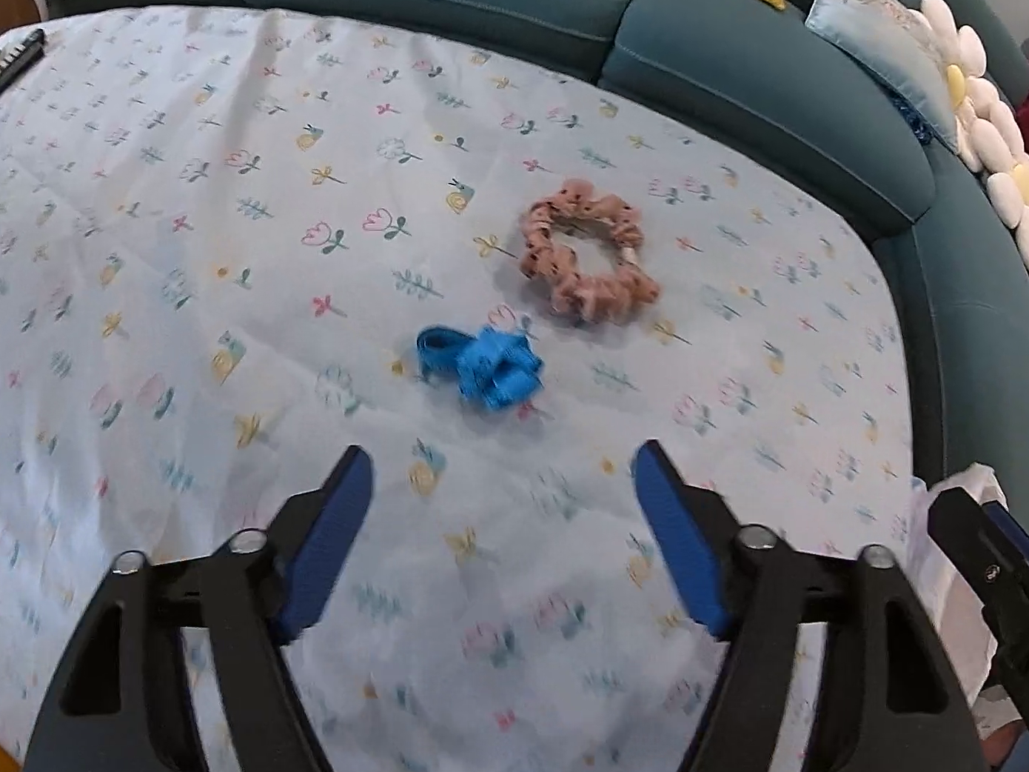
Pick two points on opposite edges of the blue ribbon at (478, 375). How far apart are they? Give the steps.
True span ~ 2.6 cm
Opposite edges: (478, 400), (480, 332)
Span in pixels = sqrt((480 - 478)**2 + (400 - 332)**2) = 68 px
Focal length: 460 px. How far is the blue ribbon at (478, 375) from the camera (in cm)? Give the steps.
Distance = focal length * true span / span in pixels = 460 * 2.6 / 68 = 17.6 cm
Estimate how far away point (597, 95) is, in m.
0.290
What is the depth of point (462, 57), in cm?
28.3
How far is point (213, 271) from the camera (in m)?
0.186
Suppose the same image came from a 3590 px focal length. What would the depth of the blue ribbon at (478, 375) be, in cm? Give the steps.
Distance = focal length * true span / span in pixels = 3590 * 2.6 / 68 = 137.3 cm
